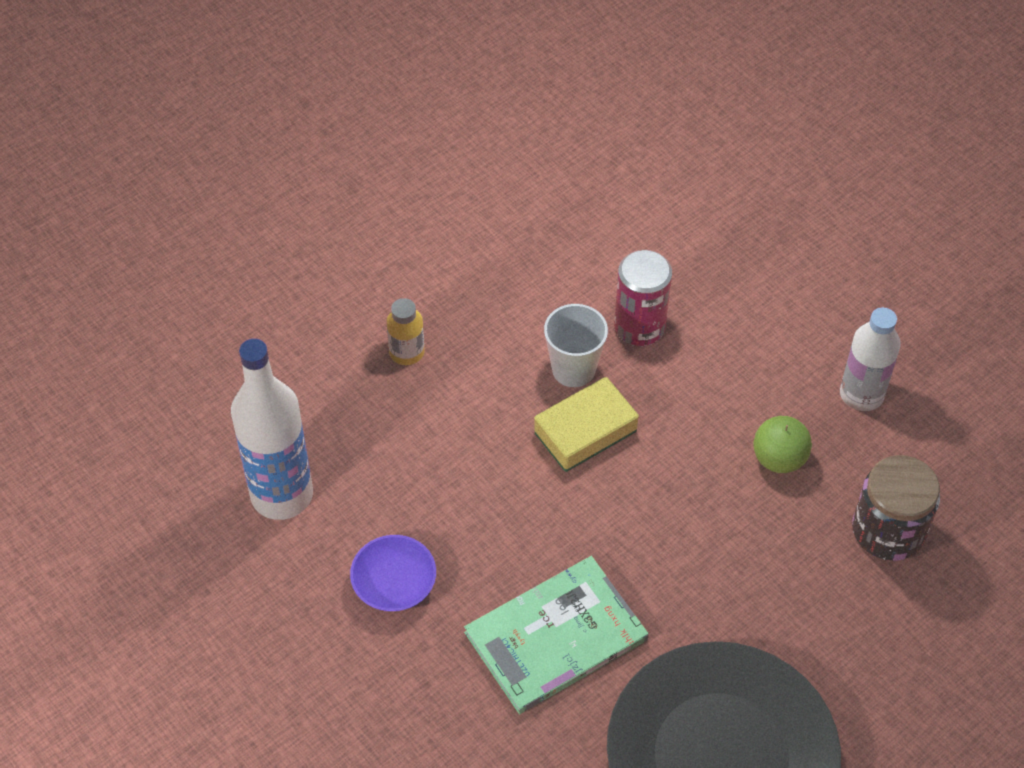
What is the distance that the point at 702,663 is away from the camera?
2081mm

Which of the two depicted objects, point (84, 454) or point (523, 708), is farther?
point (84, 454)

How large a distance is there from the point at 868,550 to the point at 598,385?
0.382 meters

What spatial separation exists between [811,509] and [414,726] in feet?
1.792

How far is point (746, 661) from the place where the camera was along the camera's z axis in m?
2.080

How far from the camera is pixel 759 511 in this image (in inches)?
87.00

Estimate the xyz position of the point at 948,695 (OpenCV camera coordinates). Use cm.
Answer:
(49.3, 35.2, 207.7)

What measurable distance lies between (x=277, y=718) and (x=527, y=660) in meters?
0.288

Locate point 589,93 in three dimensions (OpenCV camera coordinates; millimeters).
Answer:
(109, -408, 2586)

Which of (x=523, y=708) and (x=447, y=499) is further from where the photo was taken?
(x=447, y=499)

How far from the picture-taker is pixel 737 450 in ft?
7.407

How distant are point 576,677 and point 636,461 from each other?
0.995ft

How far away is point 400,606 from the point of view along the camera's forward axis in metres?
2.125

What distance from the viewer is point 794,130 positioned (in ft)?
8.360

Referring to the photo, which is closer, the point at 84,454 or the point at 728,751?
the point at 728,751

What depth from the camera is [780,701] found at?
2.062 meters

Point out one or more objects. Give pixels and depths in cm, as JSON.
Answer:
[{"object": "bottle", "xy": [270, 438], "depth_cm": 205.2}, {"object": "cup", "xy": [575, 343], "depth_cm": 232.3}]

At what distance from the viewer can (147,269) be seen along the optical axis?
241.1 centimetres
